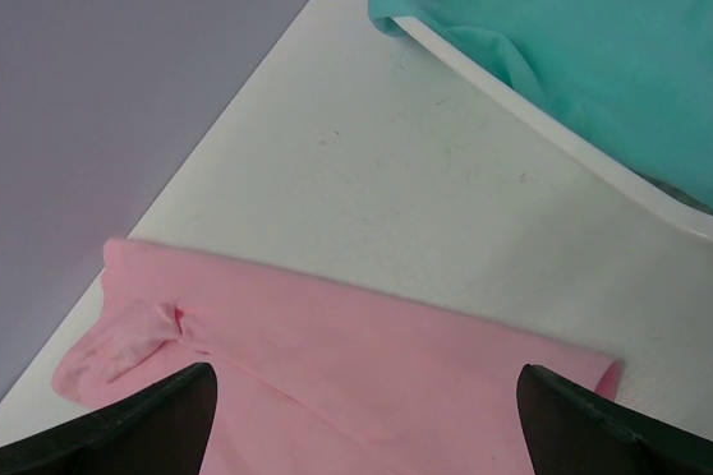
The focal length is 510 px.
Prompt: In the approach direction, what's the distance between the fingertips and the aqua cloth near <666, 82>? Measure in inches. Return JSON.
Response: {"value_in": 6.4}

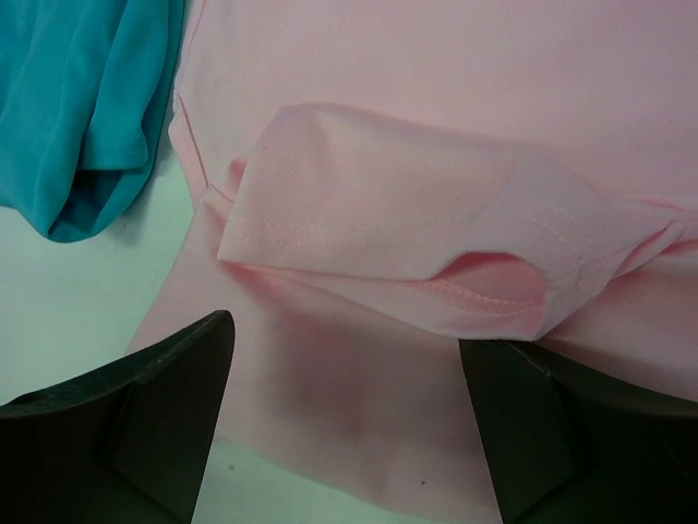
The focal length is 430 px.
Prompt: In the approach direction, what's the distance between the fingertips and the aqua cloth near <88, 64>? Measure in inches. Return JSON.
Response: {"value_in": 5.6}

